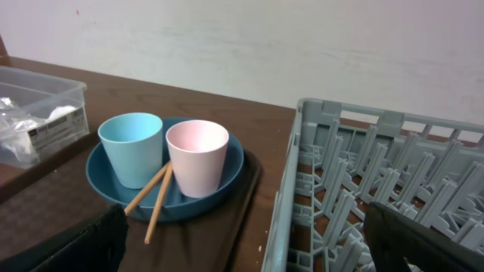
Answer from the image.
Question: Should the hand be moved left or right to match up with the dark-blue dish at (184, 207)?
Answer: Left.

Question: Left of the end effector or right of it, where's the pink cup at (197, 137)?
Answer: Left.

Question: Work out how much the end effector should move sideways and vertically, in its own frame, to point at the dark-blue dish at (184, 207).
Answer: 0.061 m left and 0.111 m down.

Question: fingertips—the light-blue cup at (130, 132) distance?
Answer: Approx. 0.283 m.

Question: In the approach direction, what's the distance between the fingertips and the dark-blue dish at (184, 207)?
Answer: Approx. 0.137 m.

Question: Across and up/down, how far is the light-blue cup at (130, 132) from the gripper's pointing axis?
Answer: 0.150 m left and 0.064 m down.

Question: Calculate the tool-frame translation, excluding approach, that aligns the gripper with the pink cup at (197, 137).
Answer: 0.058 m left and 0.067 m down.

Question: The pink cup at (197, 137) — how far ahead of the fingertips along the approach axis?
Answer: Approx. 0.225 m.

